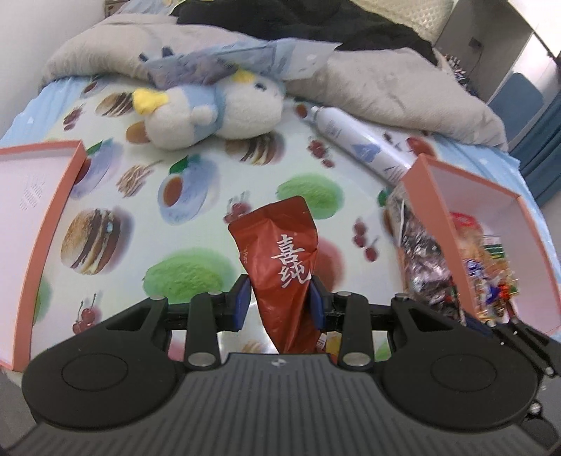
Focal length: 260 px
**Question:** In this picture, how far from the camera is the red snack pouch at x=281, y=260?
**Answer:** It's about 152 mm away.

**Question:** Say the depth of pixel x=109, y=129.
**Answer:** Somewhere near 380 mm.

**Question:** What's the camera's distance to pixel x=239, y=37?
**Answer:** Maybe 507 mm.

**Question:** camera distance: pixel x=303, y=349 less than pixel x=123, y=272? Write 1 for yes and 0 for no.
**Answer:** 1

**Question:** Along the viewing direction, how far away is pixel x=251, y=162?
**Answer:** The depth is 407 mm.

**Question:** Say whether pixel x=231, y=348 is located less than 140 mm from the camera that shot this. Write 1 for yes and 0 for no.
**Answer:** 0

**Question:** how far away is pixel x=285, y=278 from the camera in this shot
**Answer:** About 146 mm from the camera.

**Question:** From the red snack pouch at x=281, y=260, how far is pixel x=123, y=272?
**Answer:** Best guess: 219 mm.

